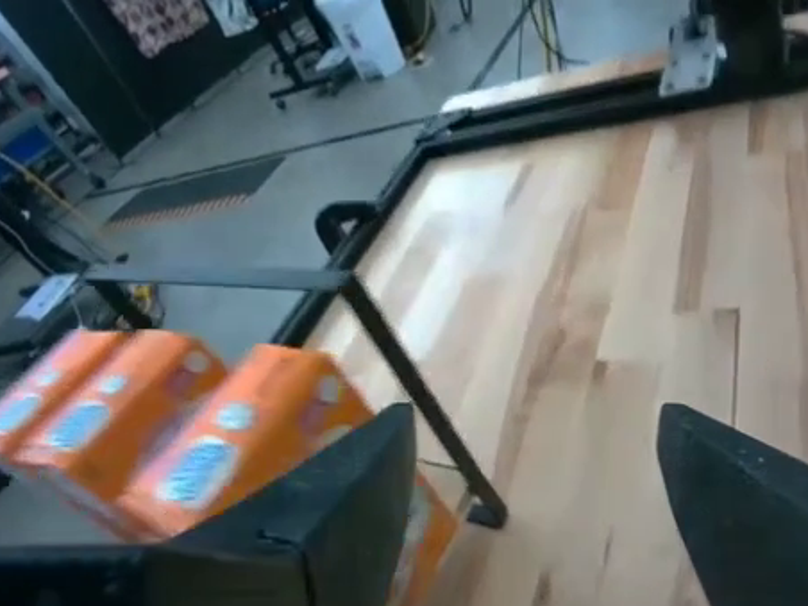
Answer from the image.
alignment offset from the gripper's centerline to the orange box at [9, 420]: left by 22 cm and down by 7 cm
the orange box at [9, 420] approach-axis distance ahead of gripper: 12 cm
